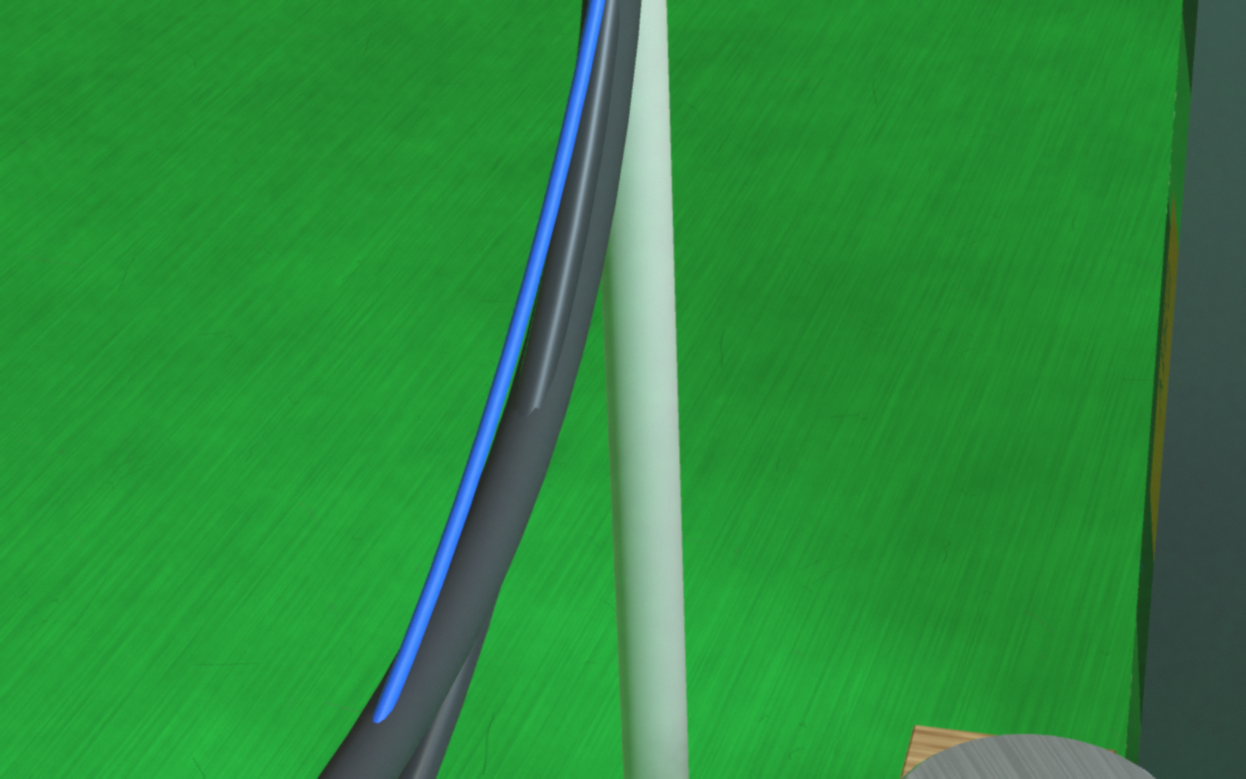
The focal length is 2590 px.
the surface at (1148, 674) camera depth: 68.4 cm
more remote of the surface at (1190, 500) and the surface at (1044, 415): the surface at (1044, 415)
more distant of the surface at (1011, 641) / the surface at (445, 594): the surface at (1011, 641)
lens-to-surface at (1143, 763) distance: 69.8 cm
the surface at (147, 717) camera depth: 82.3 cm
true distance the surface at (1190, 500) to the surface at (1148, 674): 5.5 cm
